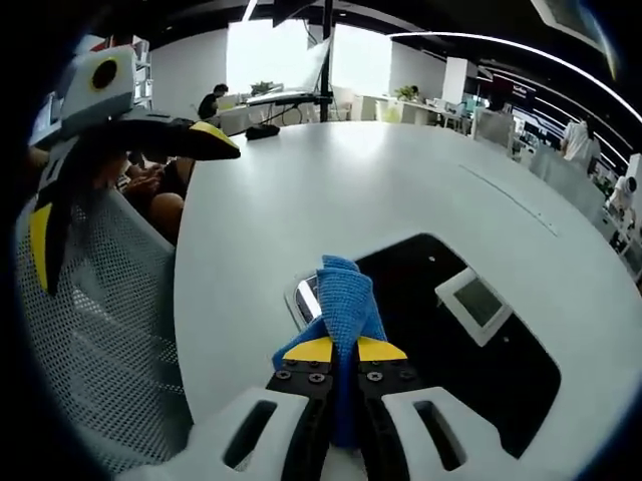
Comparing the white table at (331, 190) and the surface at (314, 313), the smaller distance from the camera belongs to the surface at (314, 313).
Between the surface at (255, 111) and the surface at (414, 87), the object deeper in the scene is the surface at (414, 87).
From where the picture was taken, the surface at (283, 231) is about 21.4 centimeters away.
From the surface at (255, 111) to the white table at (331, 190) it is 252.4 centimeters.
The z-distance from the camera to the surface at (245, 302) is 15.2 centimeters.
